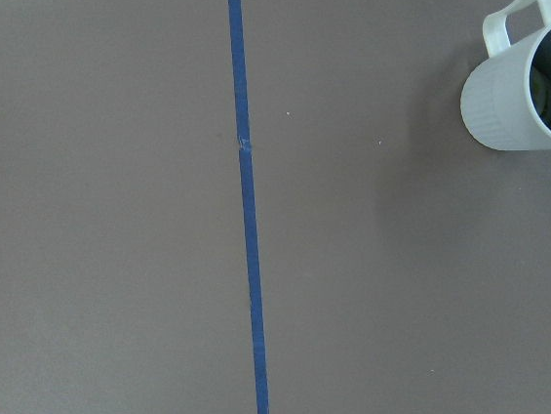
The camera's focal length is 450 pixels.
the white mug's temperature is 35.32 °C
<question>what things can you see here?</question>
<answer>a white mug, a blue line, a grey surface</answer>
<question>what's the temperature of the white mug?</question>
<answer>35.32 °C</answer>
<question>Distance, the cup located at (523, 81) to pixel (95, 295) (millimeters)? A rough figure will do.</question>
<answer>350</answer>
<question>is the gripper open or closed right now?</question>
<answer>can't tell, the gripper isn't visible</answer>
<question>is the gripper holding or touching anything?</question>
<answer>can't tell, no gripper in view</answer>
